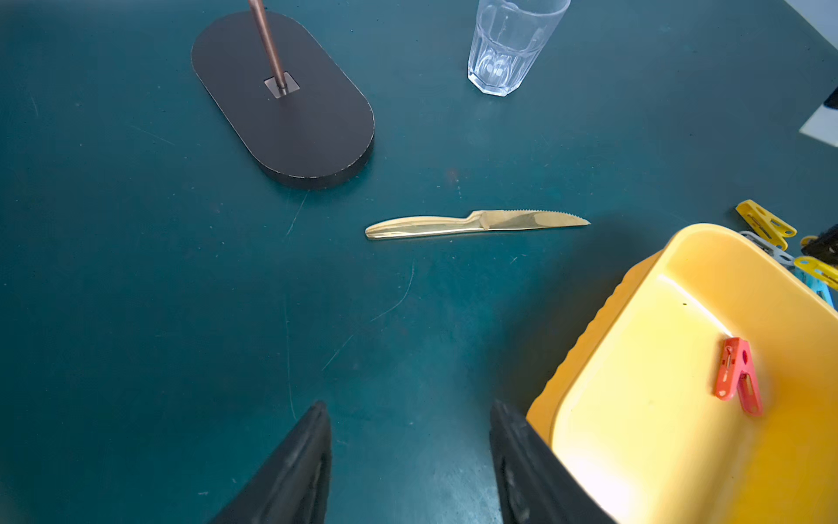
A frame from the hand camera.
Align with the gold knife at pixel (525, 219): left or right?
=> right
I need to know whether the yellow clothespin at pixel (760, 221) is less than 90 cm from the hand's fingertips.
=> yes
How much reach is still needed along the approach axis to get level with the gold knife? Measure in cm.
=> 20.4 cm
